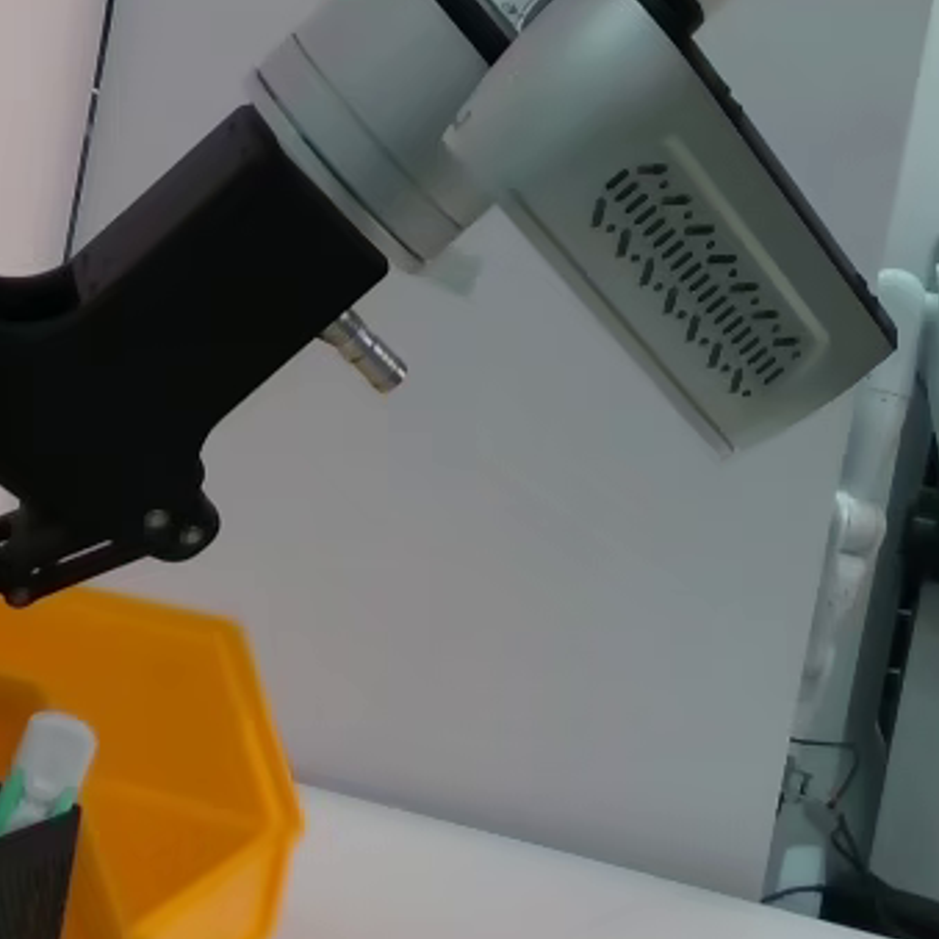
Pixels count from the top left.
true width of the white-and-green glue tube at pixel column 37, row 779 - 0.6 inches
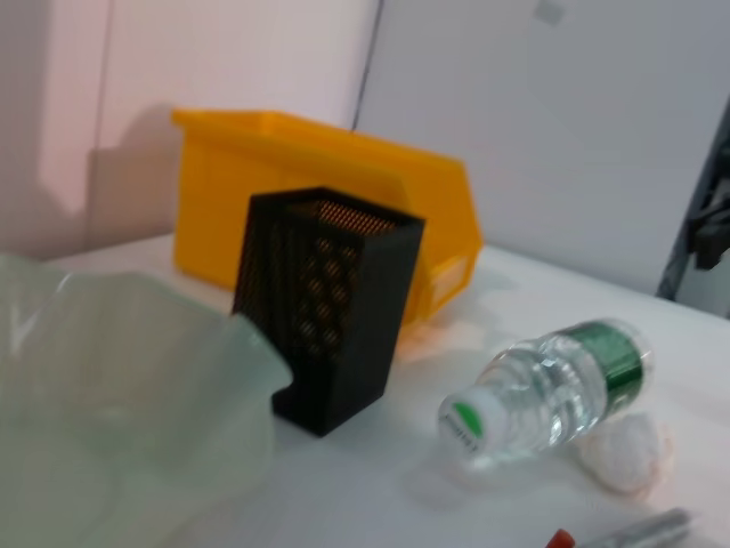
true width of the paper ball at pixel column 626, row 449 - 1.7 inches
